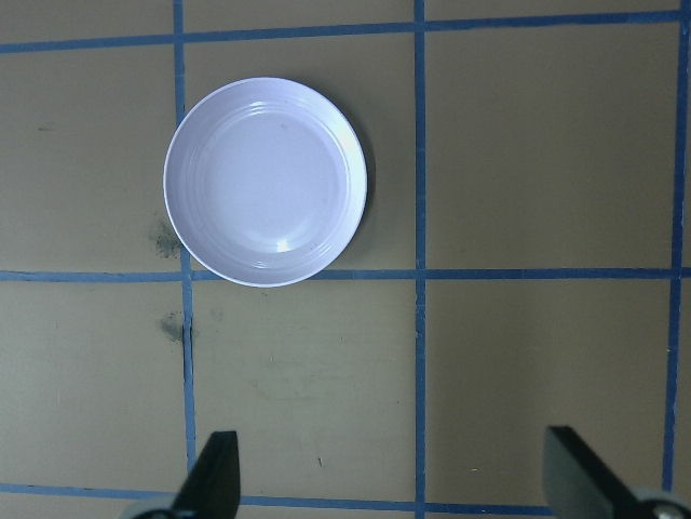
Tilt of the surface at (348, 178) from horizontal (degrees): 29 deg
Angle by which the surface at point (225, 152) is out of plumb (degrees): 85 deg
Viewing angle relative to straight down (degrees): 7 deg
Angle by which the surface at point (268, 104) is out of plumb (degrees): 62 deg
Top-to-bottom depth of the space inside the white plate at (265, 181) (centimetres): 2.2 cm
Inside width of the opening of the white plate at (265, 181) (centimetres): 19.0 cm
